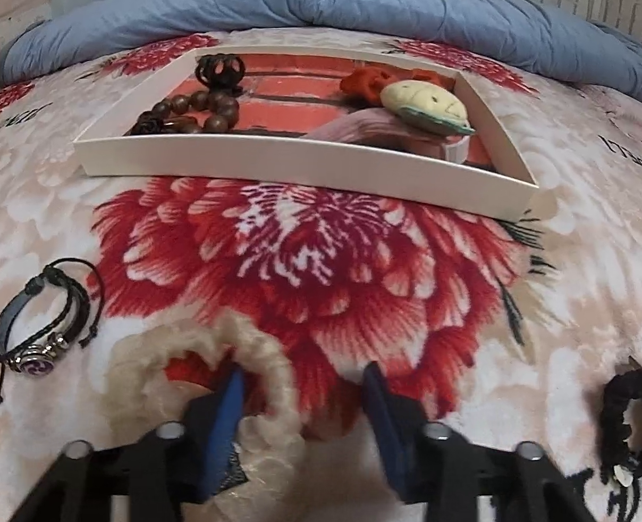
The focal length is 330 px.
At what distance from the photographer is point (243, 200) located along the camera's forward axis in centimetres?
18.8

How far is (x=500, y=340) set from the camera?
14.2 centimetres

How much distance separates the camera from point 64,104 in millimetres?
345

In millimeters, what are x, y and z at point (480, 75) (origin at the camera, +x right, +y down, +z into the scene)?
(258, -301, 420)

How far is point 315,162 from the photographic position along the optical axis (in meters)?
0.187

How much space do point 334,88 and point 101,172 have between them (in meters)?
0.240

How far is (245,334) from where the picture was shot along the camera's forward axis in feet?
0.395

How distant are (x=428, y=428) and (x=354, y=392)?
0.052 meters

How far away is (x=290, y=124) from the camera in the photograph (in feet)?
0.832

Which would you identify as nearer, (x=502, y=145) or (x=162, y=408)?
(x=162, y=408)

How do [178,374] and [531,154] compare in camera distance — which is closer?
[178,374]

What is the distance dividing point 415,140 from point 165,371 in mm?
197

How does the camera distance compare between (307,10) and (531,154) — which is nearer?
(531,154)

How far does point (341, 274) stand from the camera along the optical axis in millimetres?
161

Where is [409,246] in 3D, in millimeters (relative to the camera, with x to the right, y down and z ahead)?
(49, -9, 177)

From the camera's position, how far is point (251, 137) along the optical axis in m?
0.178

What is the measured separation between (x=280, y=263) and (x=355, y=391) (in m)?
0.073
